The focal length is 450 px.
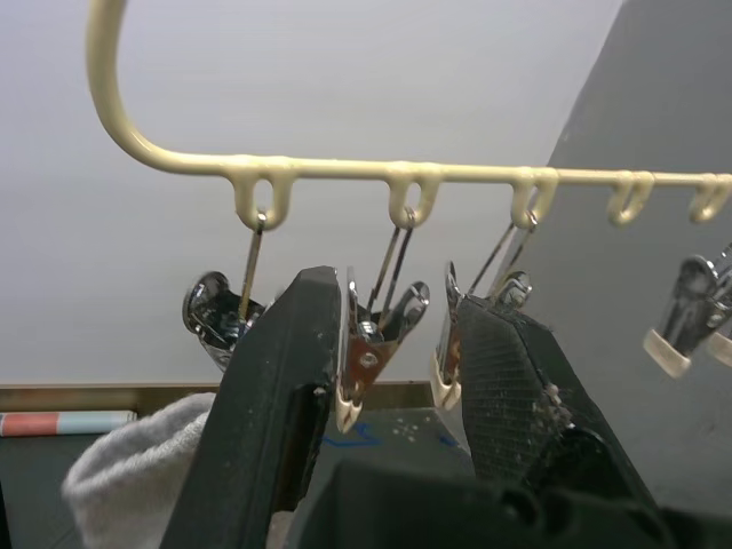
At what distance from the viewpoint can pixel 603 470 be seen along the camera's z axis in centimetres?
6.1

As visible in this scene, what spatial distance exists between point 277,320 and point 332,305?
1.1cm

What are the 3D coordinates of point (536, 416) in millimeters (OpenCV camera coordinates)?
(25, 21, 66)

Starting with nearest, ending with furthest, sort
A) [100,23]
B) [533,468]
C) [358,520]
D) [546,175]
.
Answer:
[358,520] → [533,468] → [100,23] → [546,175]

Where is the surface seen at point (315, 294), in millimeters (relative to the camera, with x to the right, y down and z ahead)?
(-9, 4, 84)

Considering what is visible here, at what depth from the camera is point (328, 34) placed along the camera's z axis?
59.2cm

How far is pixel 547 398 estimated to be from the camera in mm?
66

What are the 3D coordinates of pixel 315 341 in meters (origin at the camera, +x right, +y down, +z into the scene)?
(-0.008, 0.011, 0.071)

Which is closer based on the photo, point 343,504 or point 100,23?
point 343,504

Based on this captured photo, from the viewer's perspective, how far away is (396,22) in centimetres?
60.8

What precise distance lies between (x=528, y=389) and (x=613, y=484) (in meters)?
0.016

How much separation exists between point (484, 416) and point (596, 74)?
2.797 ft

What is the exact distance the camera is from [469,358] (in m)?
0.094

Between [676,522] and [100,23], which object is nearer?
[676,522]

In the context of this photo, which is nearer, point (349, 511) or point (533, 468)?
point (349, 511)

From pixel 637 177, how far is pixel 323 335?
183mm

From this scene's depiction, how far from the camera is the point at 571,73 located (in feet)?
2.452

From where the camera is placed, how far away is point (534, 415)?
0.067 meters

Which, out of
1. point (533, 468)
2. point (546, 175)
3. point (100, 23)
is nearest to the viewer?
point (533, 468)

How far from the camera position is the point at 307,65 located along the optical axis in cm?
61.1

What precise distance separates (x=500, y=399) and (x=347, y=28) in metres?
0.623

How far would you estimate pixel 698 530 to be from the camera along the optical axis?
5.0 centimetres

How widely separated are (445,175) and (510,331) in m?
0.099
